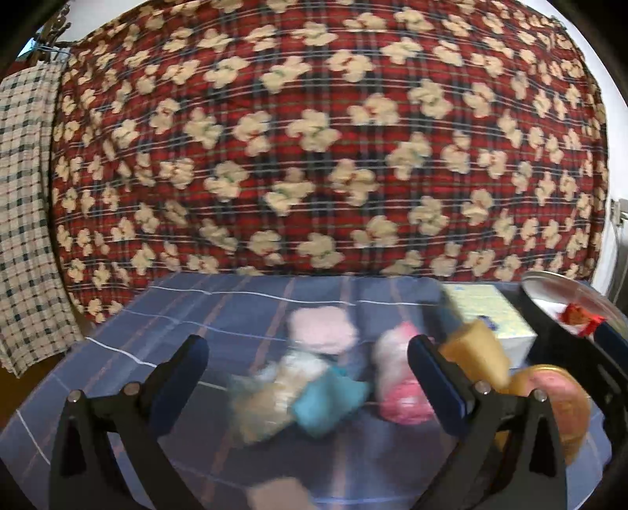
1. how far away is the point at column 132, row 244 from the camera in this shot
47.4 cm
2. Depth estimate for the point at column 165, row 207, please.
41.4 cm
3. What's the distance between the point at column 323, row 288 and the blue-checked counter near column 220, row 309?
16.9 cm
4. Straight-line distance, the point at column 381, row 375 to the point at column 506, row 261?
44.9 cm
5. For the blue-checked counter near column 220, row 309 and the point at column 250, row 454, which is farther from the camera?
the blue-checked counter near column 220, row 309
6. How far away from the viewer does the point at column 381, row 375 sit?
18.8 cm
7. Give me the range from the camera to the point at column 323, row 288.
39.5 cm
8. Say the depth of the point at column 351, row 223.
38.8 cm
